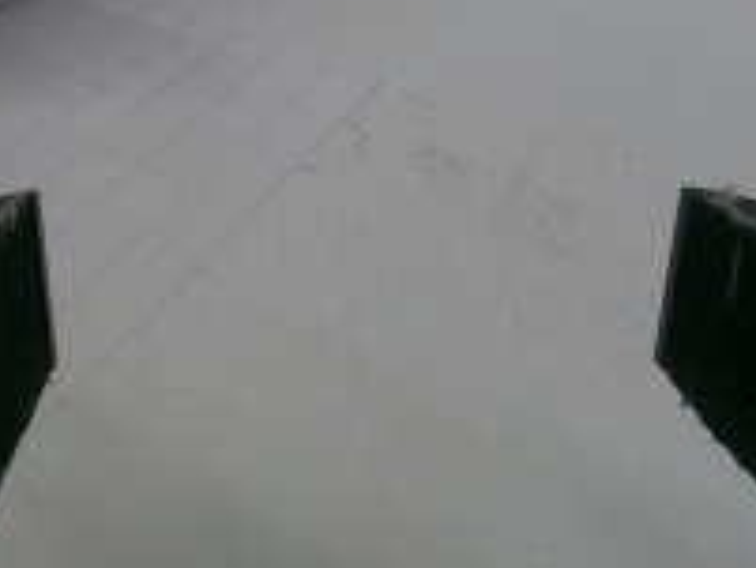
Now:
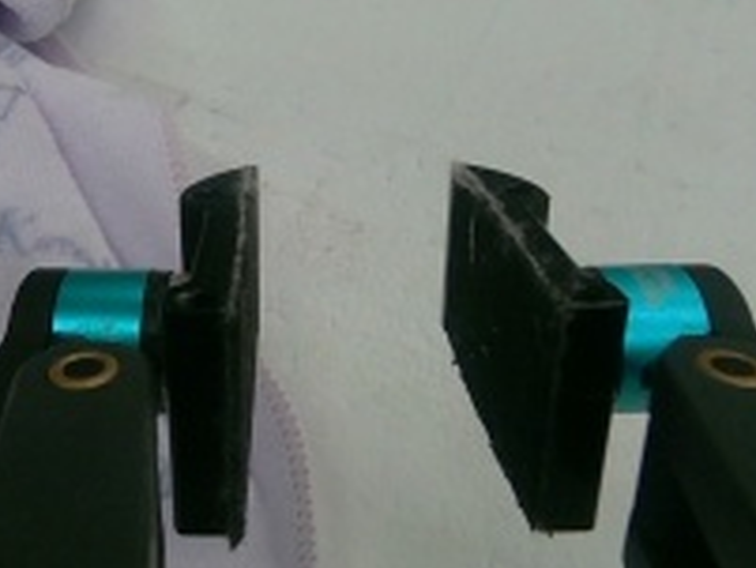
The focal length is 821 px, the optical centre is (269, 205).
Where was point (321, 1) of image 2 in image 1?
[507, 13]
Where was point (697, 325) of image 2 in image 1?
on the gripper
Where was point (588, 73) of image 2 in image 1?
out of view
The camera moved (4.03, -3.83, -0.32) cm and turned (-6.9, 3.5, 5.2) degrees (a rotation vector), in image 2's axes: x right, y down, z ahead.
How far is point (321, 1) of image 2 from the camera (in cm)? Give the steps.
Match in image 1: (507, 13)
Lens distortion: small
With the camera's turn undone = (507, 13) rotated by (6.9, -3.5, -5.2) degrees = (438, -110)
Shift in x = 438 - 321 = 117 px
Pixels from centre = 438 - 269 = 169 px
Depth = (focal length * move right - pixels from centre * move ahead) / shift = (821 * 4.03 - 169 * (-0.32)) / 117 = (3308.63 - (-54.08)) / 117 = 3362.71 / 117 = 28.7 cm
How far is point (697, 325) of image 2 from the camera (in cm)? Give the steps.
Match in image 1: it moves with the camera, so can't triangulate
Estimated depth: about 7.7 cm
